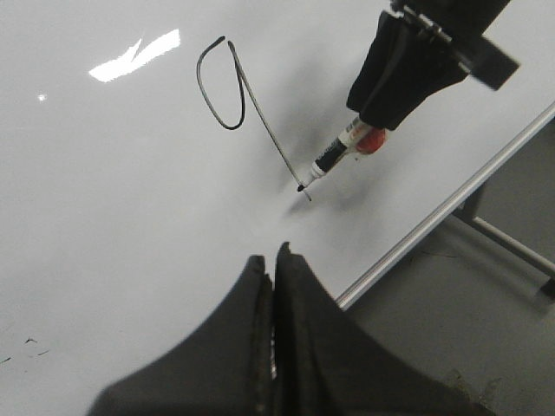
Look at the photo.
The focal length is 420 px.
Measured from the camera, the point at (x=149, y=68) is 32.0 centimeters away.
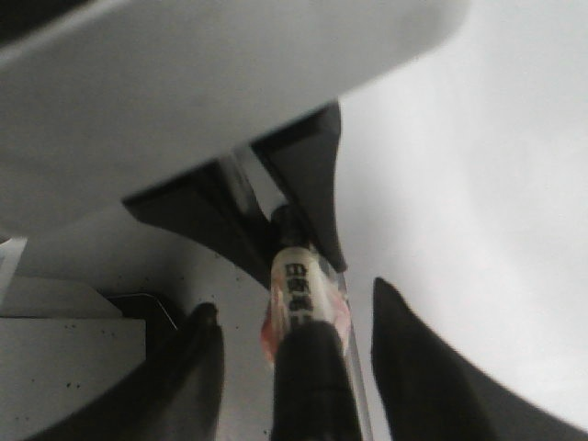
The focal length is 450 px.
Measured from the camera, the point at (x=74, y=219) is 9.1 centimeters away.
